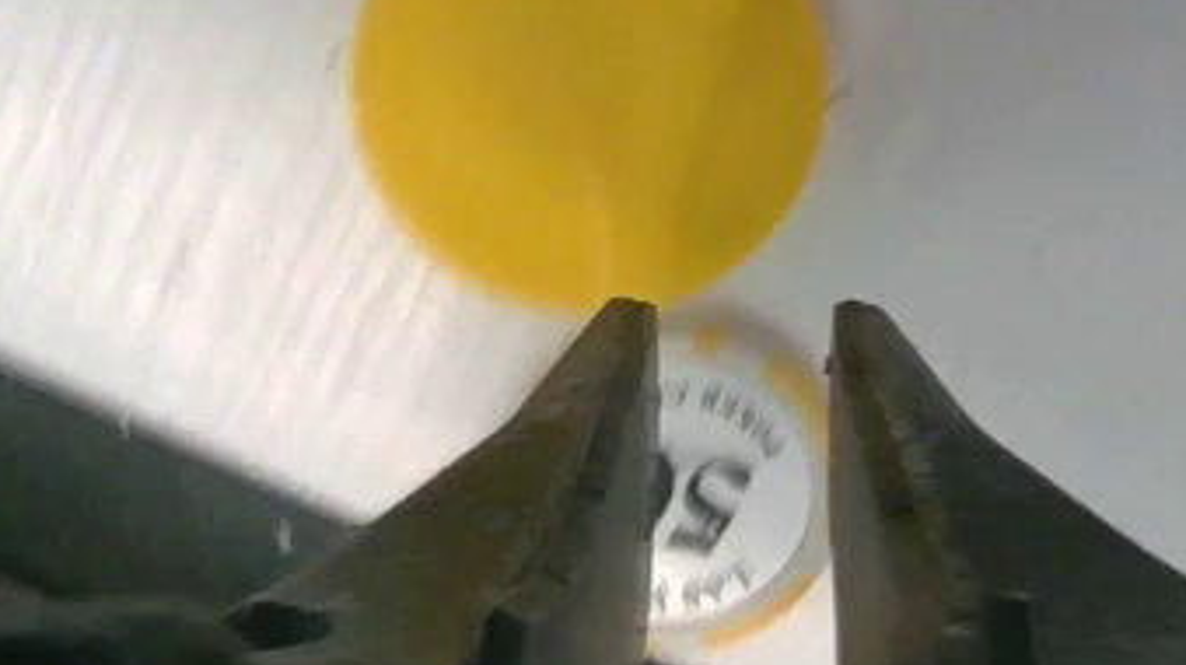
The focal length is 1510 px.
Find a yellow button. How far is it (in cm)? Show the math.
Pixel: (586, 29)
Endpoints: (355, 77), (823, 77)
Span in the image = 823 - 355 = 468 px
Physical span: about 4.9 cm
Distance from the camera = focal length * physical span / span in the image = 1510 * 4.9 / 468 = 15.8 cm
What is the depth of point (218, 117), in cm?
16.1
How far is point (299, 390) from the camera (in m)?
0.17
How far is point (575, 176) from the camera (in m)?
0.16
